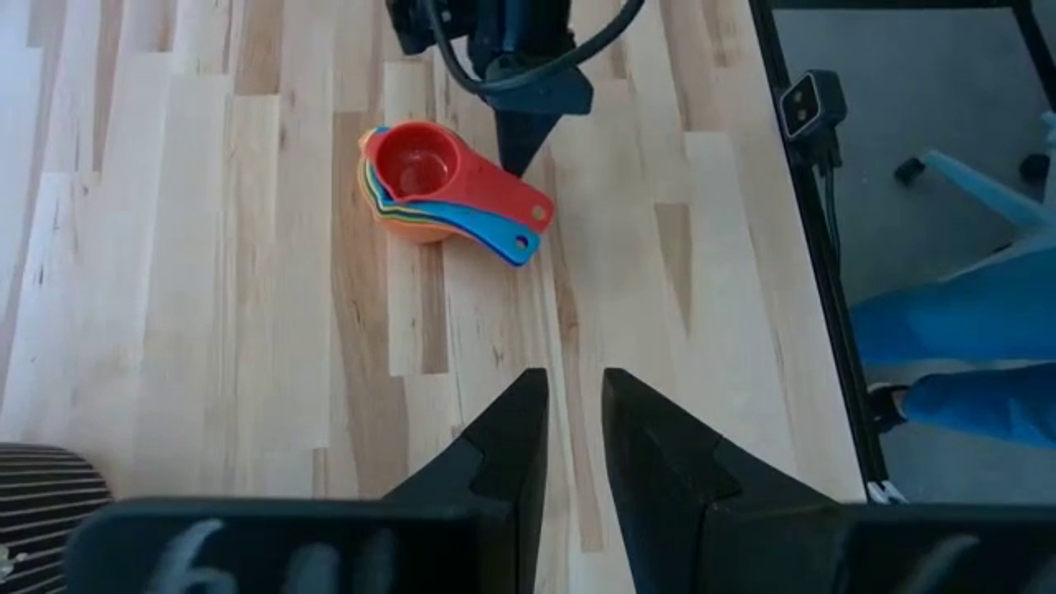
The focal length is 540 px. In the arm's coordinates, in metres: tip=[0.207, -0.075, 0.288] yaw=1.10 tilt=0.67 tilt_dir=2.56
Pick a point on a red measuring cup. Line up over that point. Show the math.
Red measuring cup: at (431, 170)
Where the gripper would land: (512, 453)
Error right in the picture ≈ -0.065 m
Error up in the picture ≈ 0.202 m
Picture right, in the arm's axes = (cos(yaw), sin(yaw)) = (cos(1.10), sin(1.10)) = (0.454, 0.891)
Picture up, in the arm's axes = (-sin(yaw), cos(yaw)) = (-0.891, 0.454)
Move = error right × picture right + error up × picture up = -0.065 × (0.454, 0.891) + 0.202 × (-0.891, 0.454) = (-0.209, 0.034) m
Target = tip + move = (0.207, -0.075) + (-0.209, 0.034) = (-0.002, -0.041) m
Distance to move = √((-0.209)² + 0.034²) = 0.212 m
Lined up to begin with (within 0.02 m)? 0.212 ≥ 0.02, so no
